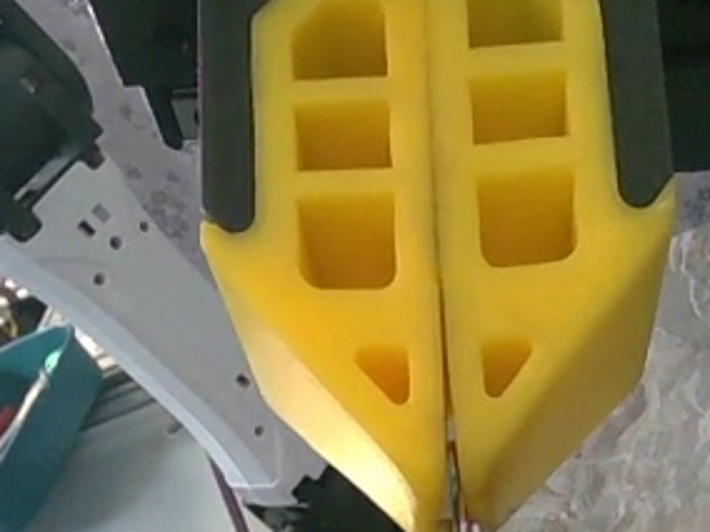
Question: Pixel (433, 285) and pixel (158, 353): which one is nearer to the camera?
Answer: pixel (433, 285)

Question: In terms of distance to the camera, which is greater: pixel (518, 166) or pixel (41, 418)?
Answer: pixel (41, 418)

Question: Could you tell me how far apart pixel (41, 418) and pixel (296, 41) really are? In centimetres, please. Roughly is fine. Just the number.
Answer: 88

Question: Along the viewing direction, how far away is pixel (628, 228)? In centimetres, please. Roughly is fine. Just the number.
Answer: 10

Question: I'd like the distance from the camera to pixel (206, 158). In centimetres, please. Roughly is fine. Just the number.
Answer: 11

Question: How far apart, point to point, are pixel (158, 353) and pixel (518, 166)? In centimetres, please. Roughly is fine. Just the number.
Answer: 39

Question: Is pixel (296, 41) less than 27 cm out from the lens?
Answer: Yes.

